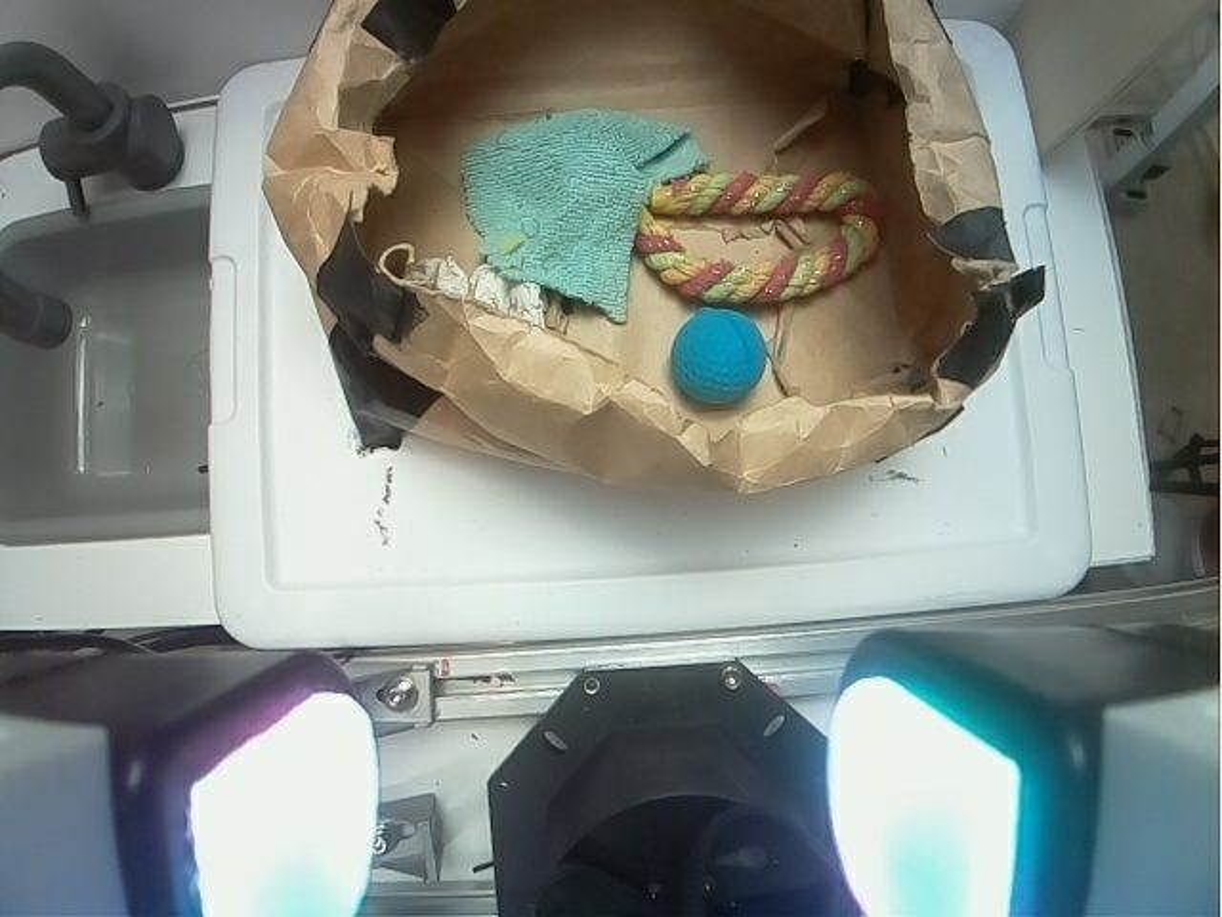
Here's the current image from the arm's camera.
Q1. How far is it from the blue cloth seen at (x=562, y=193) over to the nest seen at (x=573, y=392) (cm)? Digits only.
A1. 14

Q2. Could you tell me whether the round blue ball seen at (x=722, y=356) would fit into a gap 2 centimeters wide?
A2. No

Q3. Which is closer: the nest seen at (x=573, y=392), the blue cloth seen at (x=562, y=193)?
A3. nest

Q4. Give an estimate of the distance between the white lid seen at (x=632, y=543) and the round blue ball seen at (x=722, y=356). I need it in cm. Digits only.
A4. 9

